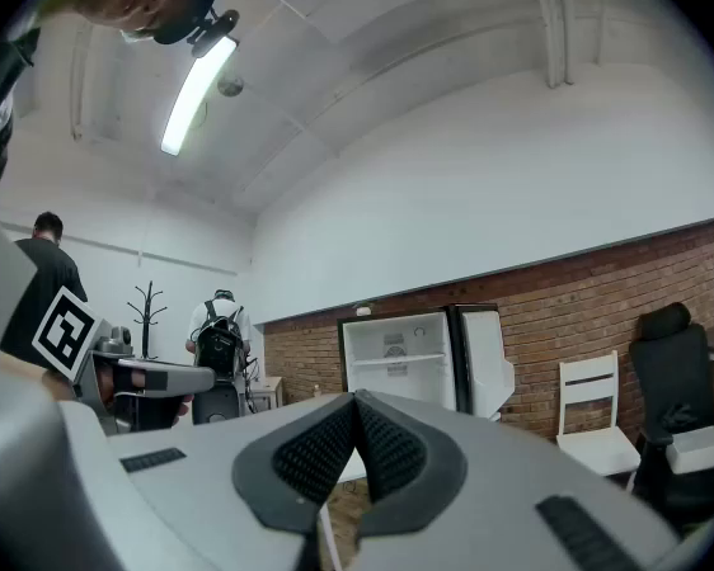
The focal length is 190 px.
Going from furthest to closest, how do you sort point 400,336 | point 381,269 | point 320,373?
point 320,373 > point 381,269 > point 400,336

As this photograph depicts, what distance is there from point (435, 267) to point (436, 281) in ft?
0.30

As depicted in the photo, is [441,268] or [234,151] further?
[234,151]

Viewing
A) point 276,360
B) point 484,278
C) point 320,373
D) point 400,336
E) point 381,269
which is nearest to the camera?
point 400,336

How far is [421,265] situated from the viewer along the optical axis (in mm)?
1212

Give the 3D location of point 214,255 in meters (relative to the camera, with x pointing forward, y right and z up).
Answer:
(2.259, -1.957, 0.440)

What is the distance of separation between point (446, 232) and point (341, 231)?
0.89 metres

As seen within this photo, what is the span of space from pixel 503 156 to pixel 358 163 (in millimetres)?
1255

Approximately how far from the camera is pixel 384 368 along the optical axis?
0.82 metres

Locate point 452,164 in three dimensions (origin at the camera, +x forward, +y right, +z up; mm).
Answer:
(1197, 691, 879)

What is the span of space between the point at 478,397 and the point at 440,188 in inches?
50.20

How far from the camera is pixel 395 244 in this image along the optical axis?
1.35m

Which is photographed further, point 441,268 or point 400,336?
point 441,268

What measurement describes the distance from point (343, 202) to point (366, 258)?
0.66 meters

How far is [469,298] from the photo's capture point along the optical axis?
1111 millimetres

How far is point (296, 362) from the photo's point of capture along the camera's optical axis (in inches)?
73.99

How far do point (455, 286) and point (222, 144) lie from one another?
2.70 metres

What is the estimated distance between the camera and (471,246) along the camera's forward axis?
3.443 ft

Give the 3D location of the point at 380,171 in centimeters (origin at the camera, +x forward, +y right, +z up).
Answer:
(155.5, 20.9, 99.3)

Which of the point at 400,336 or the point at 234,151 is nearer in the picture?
the point at 400,336

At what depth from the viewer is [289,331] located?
6.711ft

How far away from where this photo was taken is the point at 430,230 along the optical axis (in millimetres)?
1218

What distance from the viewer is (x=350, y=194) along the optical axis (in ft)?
5.60
